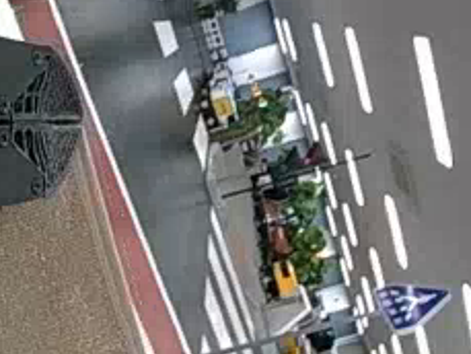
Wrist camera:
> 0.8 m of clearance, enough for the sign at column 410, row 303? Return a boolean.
True
